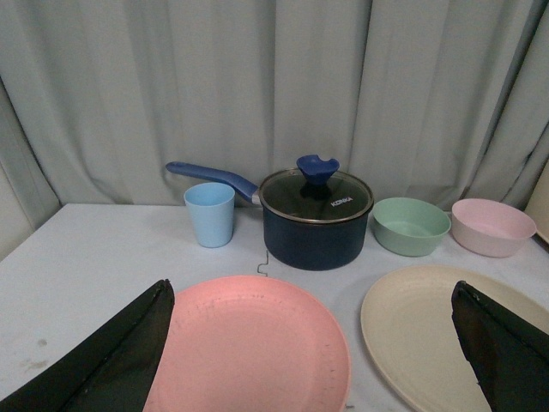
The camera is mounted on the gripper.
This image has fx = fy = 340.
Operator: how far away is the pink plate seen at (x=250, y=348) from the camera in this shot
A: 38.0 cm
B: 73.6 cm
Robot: A
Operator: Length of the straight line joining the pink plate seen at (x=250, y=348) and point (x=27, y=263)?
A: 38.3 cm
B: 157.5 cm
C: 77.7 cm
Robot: A
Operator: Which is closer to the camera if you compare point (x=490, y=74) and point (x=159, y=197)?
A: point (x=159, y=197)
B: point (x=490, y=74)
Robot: B
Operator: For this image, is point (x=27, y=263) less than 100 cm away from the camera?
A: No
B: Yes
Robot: B
